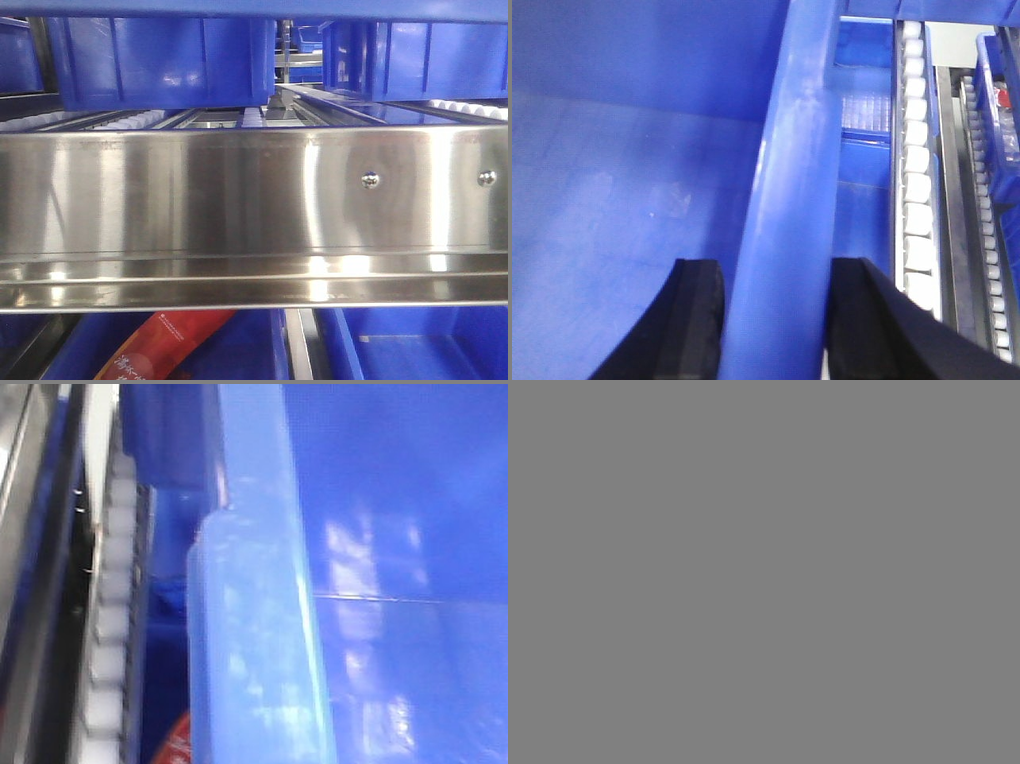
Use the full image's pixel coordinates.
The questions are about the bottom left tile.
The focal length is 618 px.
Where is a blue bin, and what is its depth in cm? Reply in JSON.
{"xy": [265, 686], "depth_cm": 10.5}
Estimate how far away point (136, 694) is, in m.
0.42
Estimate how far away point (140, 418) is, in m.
0.40
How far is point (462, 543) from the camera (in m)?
0.30
